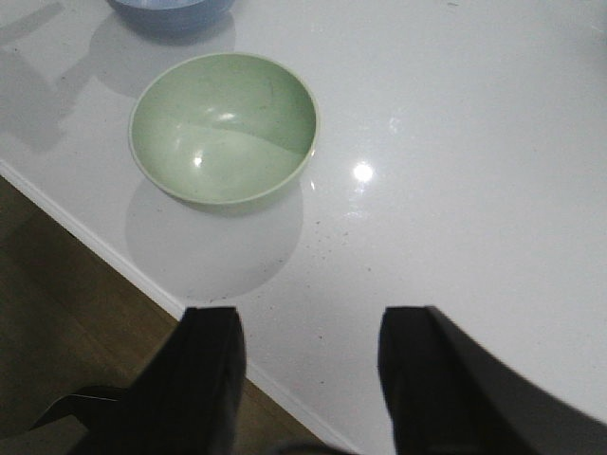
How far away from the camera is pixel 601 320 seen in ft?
1.087

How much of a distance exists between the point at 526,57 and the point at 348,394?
35.2 centimetres

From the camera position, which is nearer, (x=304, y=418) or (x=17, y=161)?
(x=304, y=418)

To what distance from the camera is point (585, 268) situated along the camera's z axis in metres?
0.349

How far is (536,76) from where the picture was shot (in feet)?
1.425

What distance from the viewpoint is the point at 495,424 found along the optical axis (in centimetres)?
7.1

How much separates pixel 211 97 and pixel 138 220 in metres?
0.113

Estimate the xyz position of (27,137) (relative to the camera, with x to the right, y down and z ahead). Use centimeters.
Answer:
(-22.9, -6.6, 39.6)

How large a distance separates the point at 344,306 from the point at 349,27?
0.281m

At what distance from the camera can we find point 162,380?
0.085m

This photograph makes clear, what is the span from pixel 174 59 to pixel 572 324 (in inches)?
15.57

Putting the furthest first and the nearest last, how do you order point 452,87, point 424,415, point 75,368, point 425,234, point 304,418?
point 75,368
point 452,87
point 425,234
point 304,418
point 424,415

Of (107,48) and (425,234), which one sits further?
(107,48)

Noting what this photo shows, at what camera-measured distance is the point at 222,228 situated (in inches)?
14.10

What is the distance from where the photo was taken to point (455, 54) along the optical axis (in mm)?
446

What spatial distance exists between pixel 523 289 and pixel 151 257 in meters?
0.273

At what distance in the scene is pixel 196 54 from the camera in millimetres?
441

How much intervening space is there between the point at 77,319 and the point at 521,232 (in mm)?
1043

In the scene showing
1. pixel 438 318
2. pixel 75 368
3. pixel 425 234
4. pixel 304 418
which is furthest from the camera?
pixel 75 368

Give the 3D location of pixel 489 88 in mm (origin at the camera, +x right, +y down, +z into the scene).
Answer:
(172, -116, 427)

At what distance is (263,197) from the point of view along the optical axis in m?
0.309

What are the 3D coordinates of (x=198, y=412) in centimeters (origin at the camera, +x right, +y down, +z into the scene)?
(-1.7, 3.2, 7.7)

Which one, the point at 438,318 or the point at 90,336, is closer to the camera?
the point at 438,318
